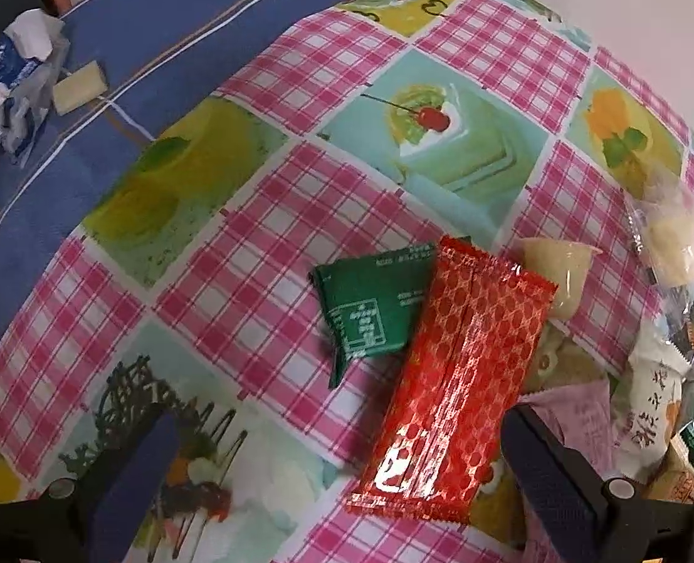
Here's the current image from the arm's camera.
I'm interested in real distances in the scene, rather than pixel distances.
- distance from the spot at [229, 328] to the spot at [216, 532]: 4 in
- sensor-to-spot at [312, 493] distance: 6 in
- the spot at [229, 328] depth (from camera): 7 in
- nearer the camera, the spot at [216, 532] or the spot at [548, 168]: the spot at [216, 532]
- the spot at [202, 69] z-depth: 9 in
- the spot at [278, 106] depth: 8 in
- estimated depth of the spot at [194, 553]: 5 in
